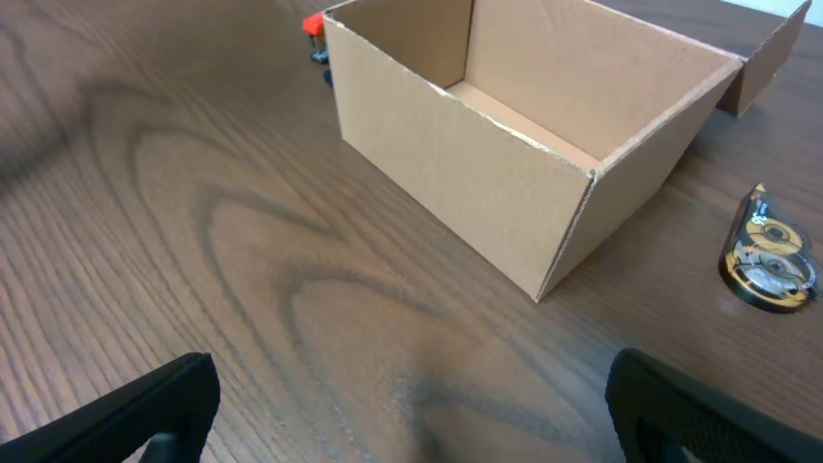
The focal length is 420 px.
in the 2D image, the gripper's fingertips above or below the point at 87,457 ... Above
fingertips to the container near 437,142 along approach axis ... 15 cm
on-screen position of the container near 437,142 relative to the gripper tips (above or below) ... Above
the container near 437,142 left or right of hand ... Right
